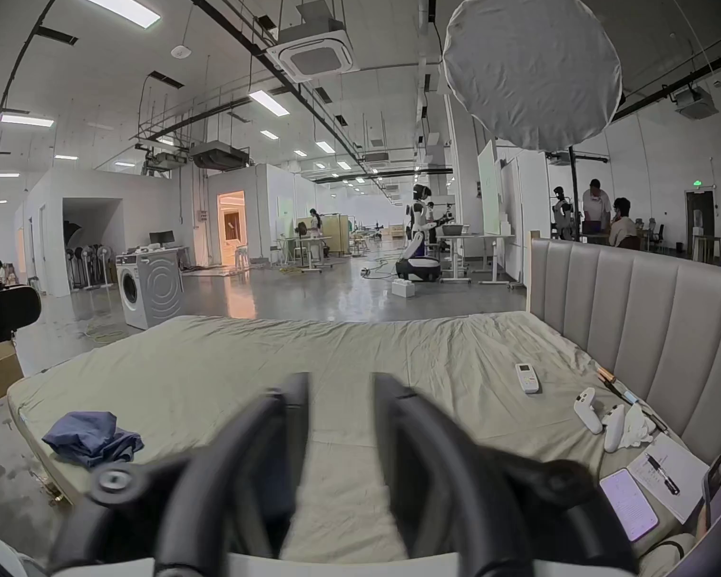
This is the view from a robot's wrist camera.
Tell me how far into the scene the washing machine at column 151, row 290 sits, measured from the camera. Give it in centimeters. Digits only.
226.1
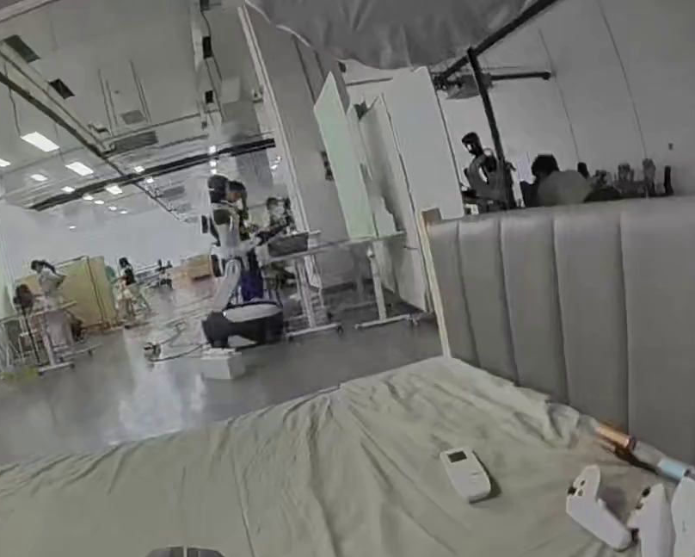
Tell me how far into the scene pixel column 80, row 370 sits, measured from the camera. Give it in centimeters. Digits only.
465.8
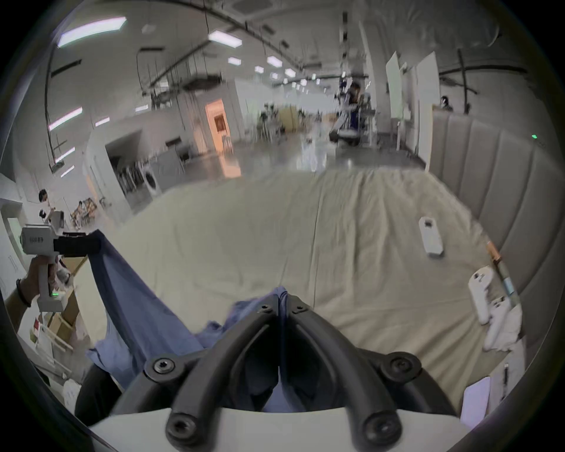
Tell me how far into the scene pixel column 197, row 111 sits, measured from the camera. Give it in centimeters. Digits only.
582.9
